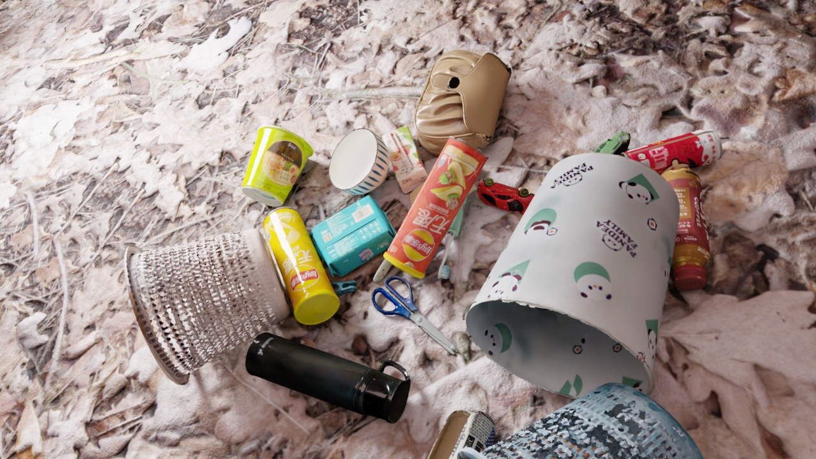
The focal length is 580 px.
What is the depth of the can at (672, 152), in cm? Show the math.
Edge pixels: (627, 157), (717, 134)
Real size across the view: about 14.1 cm
Apparent size = sqrt((717 - 627)^2 + (157 - 134)^2) = 93 px
Depth = focal length * real size / apparent size = 580 * 14.1 / 93 = 87.9 cm
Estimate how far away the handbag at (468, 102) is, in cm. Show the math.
Edge pixels: (472, 52), (472, 148)
Real size across the view: about 17.1 cm
Apparent size = 148 - 52 = 96 px
Depth = focal length * real size / apparent size = 580 * 17.1 / 96 = 103.3 cm
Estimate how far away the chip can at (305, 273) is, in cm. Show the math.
Edge pixels: (272, 210), (323, 322)
Real size across the view: about 20.1 cm
Apparent size = sqrt((323 - 272)^2 + (322 - 210)^2) = 123 px
Depth = focal length * real size / apparent size = 580 * 20.1 / 123 = 94.8 cm
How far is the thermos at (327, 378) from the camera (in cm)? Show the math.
Edge pixels: (247, 349), (408, 396)
Real size across the view: about 24.4 cm
Apparent size = sqrt((408 - 247)^2 + (396 - 349)^2) = 168 px
Depth = focal length * real size / apparent size = 580 * 24.4 / 168 = 84.2 cm
